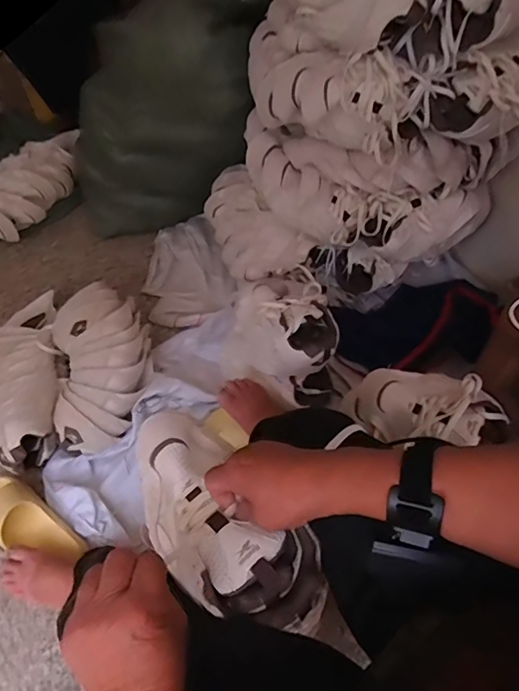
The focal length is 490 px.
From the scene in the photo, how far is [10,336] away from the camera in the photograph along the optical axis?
1018mm

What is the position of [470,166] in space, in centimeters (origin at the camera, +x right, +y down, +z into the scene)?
(37.0, -31.2, 90.8)

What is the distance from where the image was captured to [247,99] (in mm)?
973

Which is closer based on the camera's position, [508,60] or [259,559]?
[259,559]

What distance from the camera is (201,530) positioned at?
41.8 cm

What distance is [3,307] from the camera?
3.921ft

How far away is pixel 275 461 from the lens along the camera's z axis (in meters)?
0.388

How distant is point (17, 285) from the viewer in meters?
1.251

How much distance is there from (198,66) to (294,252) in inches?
14.77

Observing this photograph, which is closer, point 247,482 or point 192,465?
point 247,482

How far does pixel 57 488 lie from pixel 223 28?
2.835 ft

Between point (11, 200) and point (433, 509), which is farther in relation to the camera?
point (11, 200)

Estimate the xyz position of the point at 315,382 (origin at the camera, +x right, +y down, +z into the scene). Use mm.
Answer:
(103, 70, 918)

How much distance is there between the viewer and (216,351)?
1.046 meters

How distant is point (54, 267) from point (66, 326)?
0.361 m

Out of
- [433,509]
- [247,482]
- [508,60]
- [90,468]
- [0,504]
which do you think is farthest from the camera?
[90,468]

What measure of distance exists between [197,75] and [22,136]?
96.6cm

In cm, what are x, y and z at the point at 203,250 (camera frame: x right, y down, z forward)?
(-14.1, -23.4, 124.0)

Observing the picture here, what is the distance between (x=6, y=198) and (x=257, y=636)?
1267mm

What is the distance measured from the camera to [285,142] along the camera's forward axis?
91.9 centimetres

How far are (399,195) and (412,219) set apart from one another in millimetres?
49

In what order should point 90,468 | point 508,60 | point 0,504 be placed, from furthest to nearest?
point 90,468 > point 0,504 > point 508,60

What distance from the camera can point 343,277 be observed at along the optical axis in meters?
1.058
